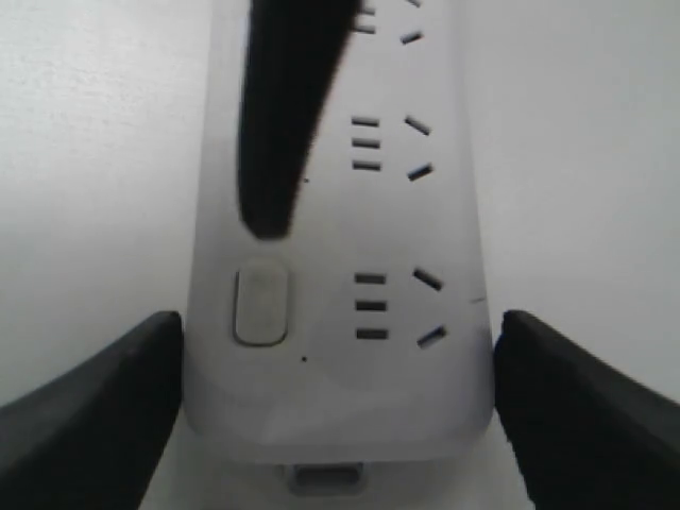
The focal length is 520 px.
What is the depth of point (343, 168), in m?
0.130
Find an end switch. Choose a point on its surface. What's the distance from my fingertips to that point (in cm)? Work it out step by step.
Where the fingertips would meet: at (345, 370), depth ≈ 12.0 cm
End switch: at (260, 306), depth ≈ 11.6 cm
Forward = object depth − fingertip depth = 11.6 − 12.0 = -0.4 cm
Right of the fingertips ≈ -1.9 cm
Down from the fingertips ≈ -1.5 cm
Total distance = √(forward² + right² + down²) = √((-0.4)² + (-1.9)² + (-1.5)²) = 2.5 cm
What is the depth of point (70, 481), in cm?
7.2
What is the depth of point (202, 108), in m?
0.156
